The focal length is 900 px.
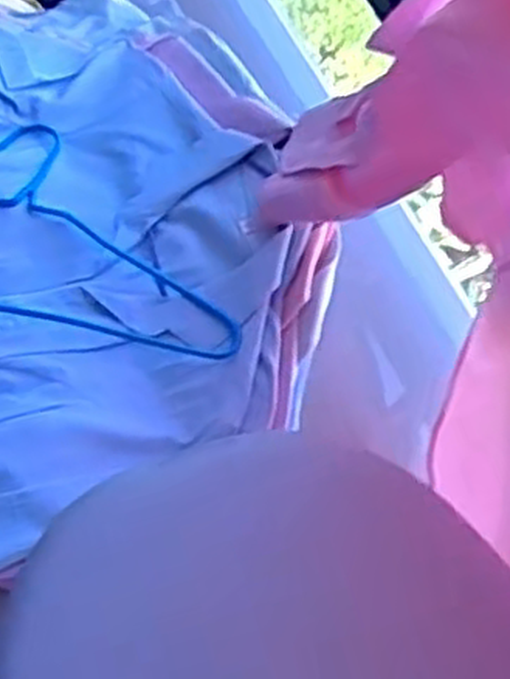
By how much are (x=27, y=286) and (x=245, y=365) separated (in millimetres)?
205

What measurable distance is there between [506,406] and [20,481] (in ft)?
1.134

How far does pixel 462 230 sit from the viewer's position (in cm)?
68.7

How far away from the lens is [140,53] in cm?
86.0

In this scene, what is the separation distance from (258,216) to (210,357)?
0.386 feet

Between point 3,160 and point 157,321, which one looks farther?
point 3,160

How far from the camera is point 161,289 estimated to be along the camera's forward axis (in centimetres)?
74.0

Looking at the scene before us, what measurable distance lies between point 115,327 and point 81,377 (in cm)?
5.4

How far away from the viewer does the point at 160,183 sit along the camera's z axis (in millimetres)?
788

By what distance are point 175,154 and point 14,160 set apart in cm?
14.7

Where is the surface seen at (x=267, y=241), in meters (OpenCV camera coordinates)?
(0.009, -0.077, 0.722)

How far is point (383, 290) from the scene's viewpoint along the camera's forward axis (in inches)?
36.72

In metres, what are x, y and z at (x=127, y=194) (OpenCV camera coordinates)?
(-0.112, -0.127, 0.793)

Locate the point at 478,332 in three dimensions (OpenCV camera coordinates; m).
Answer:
(0.158, -0.004, 0.665)

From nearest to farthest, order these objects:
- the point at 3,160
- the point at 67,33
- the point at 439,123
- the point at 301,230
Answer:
the point at 439,123, the point at 301,230, the point at 3,160, the point at 67,33

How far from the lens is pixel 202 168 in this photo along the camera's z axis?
2.562ft

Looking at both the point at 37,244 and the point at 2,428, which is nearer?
the point at 2,428

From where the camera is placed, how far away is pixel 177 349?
2.341ft

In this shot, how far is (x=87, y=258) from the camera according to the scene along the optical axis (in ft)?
2.533

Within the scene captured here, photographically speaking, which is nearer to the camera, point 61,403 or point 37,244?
point 61,403

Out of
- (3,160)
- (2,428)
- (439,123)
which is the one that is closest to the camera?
(439,123)

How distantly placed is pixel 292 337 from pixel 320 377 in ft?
0.903

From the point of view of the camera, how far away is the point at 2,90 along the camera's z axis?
83.2 centimetres
